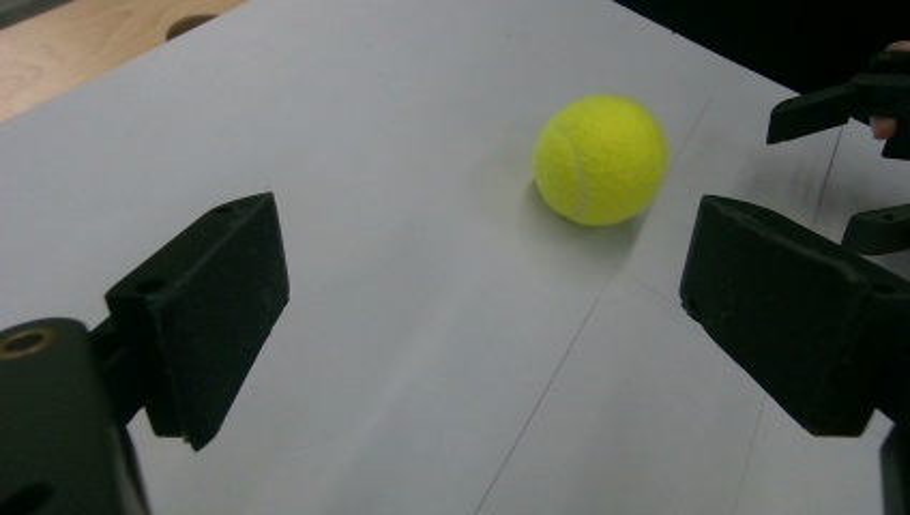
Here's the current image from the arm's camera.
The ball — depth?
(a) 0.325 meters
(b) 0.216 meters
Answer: (b)
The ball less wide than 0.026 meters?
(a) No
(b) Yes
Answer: (a)
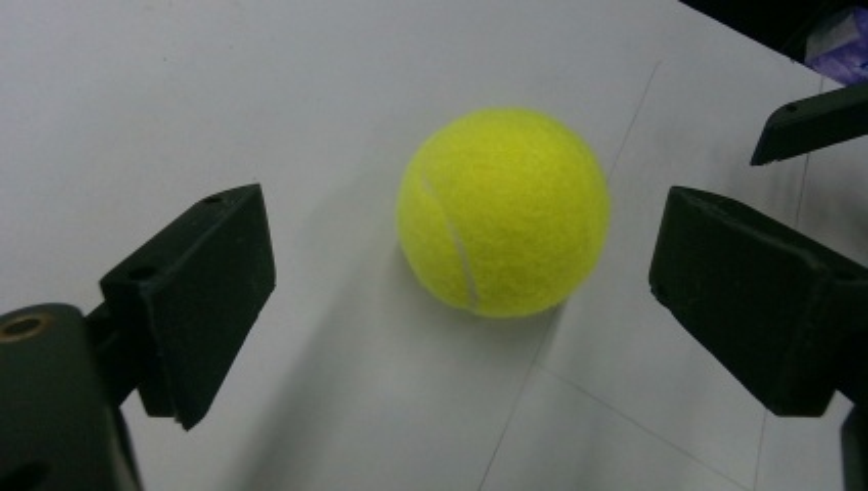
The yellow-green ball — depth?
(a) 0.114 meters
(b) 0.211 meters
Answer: (a)
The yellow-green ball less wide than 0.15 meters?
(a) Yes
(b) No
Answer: (a)
